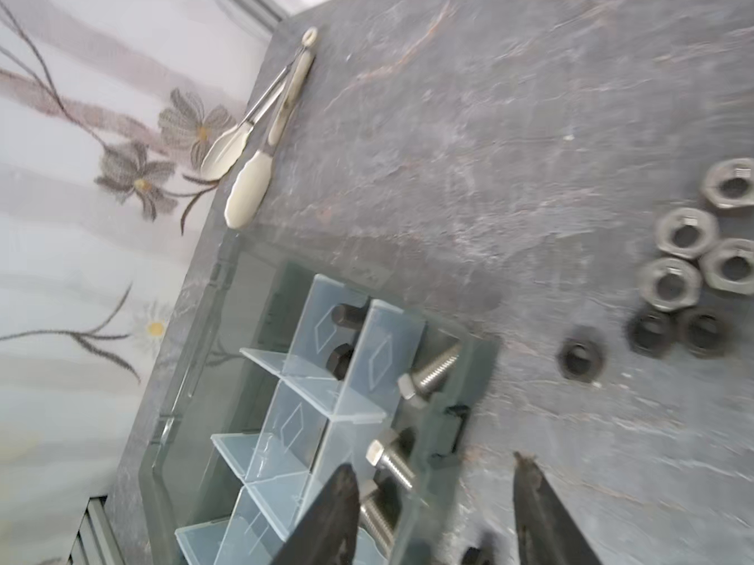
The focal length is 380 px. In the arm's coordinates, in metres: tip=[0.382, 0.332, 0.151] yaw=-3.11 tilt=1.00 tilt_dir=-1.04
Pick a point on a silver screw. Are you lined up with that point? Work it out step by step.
Silver screw: pixel (425, 379)
Where the gripper would land if lowered straight down: (587, 452)
Offset right in the image: about -0.088 m
Offset up in the image: about 0.038 m
Image right, in the arm's axes = (cos(yaw), sin(yaw)) = (cos(-3.11), sin(-3.11)) = (-1.000, -0.032)
Image up, in the arm's axes = (-sin(yaw), cos(yaw)) = (0.032, -1.000)
Move = offset right * image right + offset up * image up = -0.088 * (-1.000, -0.032) + 0.038 * (0.032, -1.000) = (0.089, -0.035) m
Goal = tip + move = (0.382, 0.332) + (0.089, -0.035) = (0.471, 0.297) m
Distance to move = sqrt(0.089^2 + (-0.035)^2) = 0.096 m
Lined up (within 0.02 m)? 0.096 >= 0.02, so no
